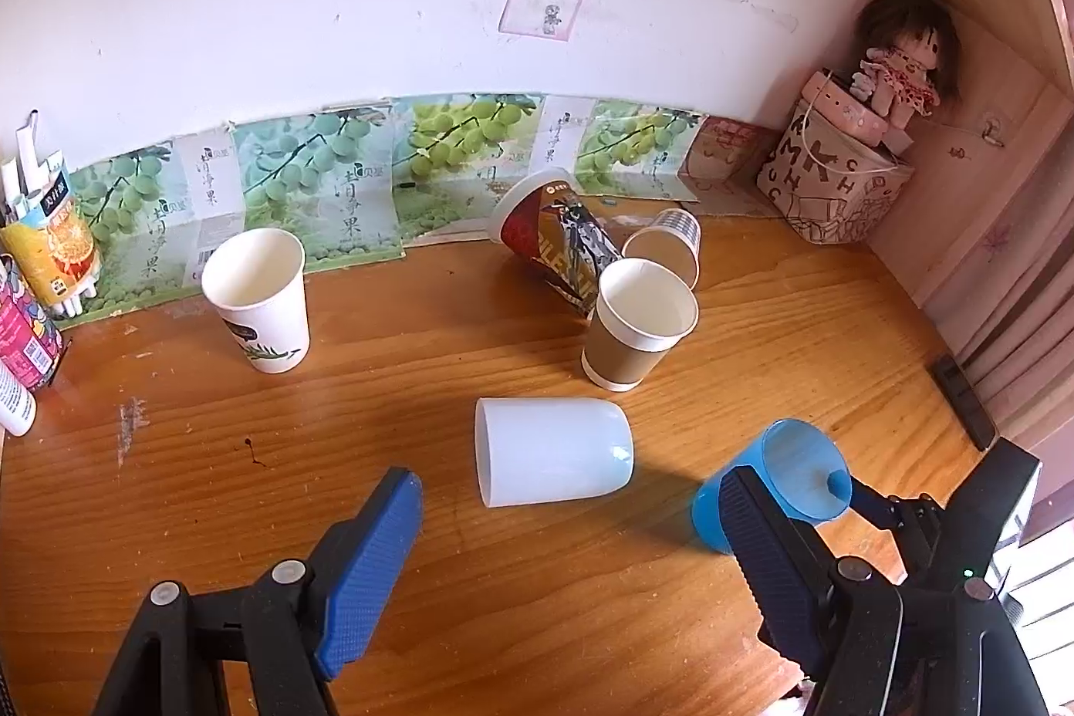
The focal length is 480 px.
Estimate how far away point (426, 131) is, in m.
0.416
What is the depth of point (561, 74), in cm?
41.9
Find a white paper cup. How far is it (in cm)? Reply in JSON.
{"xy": [254, 277], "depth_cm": 28.0}
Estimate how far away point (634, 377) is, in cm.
35.3
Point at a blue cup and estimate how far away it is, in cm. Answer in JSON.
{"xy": [802, 468], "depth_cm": 24.9}
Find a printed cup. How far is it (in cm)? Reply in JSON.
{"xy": [643, 309], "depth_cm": 32.2}
